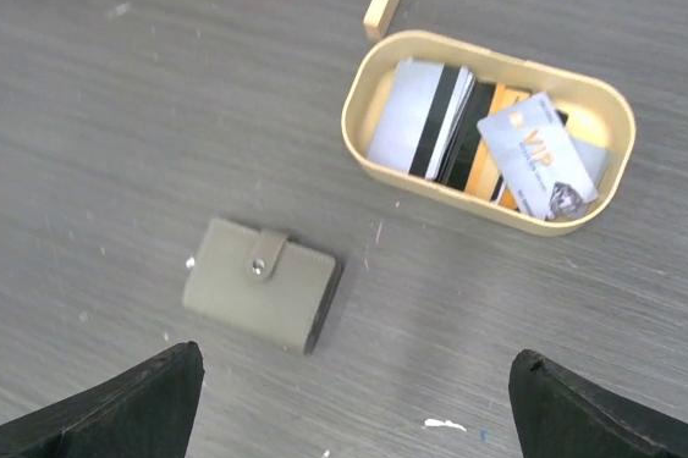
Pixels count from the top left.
A grasp on the card holder requires a jaw opening of about 7.7 centimetres.
End to end, the card holder spans about 10.9 centimetres.
The card holder lies at roughly 38.8 centimetres from the camera.
